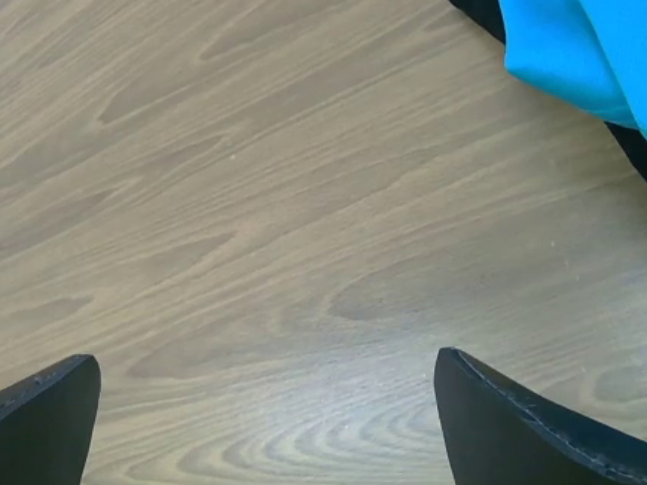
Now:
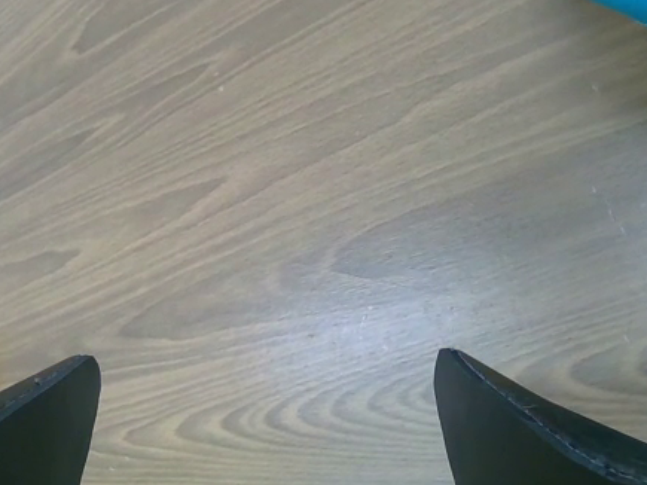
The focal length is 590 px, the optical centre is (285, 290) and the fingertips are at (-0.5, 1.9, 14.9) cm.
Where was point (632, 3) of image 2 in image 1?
[574, 94]
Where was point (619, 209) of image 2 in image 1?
[573, 260]
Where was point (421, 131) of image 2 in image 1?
[408, 195]
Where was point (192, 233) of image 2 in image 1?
[201, 281]
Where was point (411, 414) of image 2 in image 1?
[398, 441]
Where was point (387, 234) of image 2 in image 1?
[377, 282]
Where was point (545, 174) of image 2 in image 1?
[512, 231]
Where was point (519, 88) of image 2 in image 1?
[490, 161]
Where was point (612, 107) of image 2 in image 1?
[565, 178]
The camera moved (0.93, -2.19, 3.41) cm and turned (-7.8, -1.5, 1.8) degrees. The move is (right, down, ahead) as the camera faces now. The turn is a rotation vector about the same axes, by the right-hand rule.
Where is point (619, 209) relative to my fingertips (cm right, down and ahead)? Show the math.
In image 1: (573, 260)
Lens distortion: small
Without the rotation = (573, 260) rotated by (7.8, 1.5, -1.8) degrees = (595, 168)
Parallax in y = 168 - 209 = -41 px
Pixels from centre = 168 - 290 = -122 px
Depth = (focal length * move down - pixels from centre * move ahead) / parallax = (590 * (-2.19) - (-122) * 3.41) / (-41) = (-1292.1 - (-416.02)) / (-41) = -876.08 / (-41) = 21.4 cm
Right of the camera ≈ 12.3 cm
Down from the camera ≈ -3.0 cm
Offset = (right, down, depth) - fingertips = (12.3, -3.0, 21.4) - (-0.5, 1.9, 14.9) = (12.8, -4.9, 6.5) cm
Would closing now pinch that exact spot? no
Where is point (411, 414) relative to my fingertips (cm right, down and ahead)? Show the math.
In image 1: (398, 441)
Lens distortion: small
Without the rotation = (398, 441) rotated by (7.8, 1.5, -1.8) degrees = (414, 355)
Parallax in y = 355 - 414 = -59 px
Pixels from centre = 355 - 290 = 65 px
Depth = (focal length * move down - pixels from centre * move ahead) / parallax = (590 * (-2.19) - 65 * 3.41) / (-59) = (-1292.1 - 221.65) / (-59) = -1513.75 / (-59) = 25.7 cm
Right of the camera = (x - centre x) * depth / focal length = (411 - 285) * 25.7 / 590 = 5.5 cm
Down from the camera = (y - centre y) * depth / focal length = (414 - 290) * 25.7 / 590 = 5.4 cm
Offset = (right, down, depth) - fingertips = (5.5, 5.4, 25.7) - (-0.5, 1.9, 14.9) = (6.0, 3.5, 10.8) cm
Would closing now pinch that exact spot? no
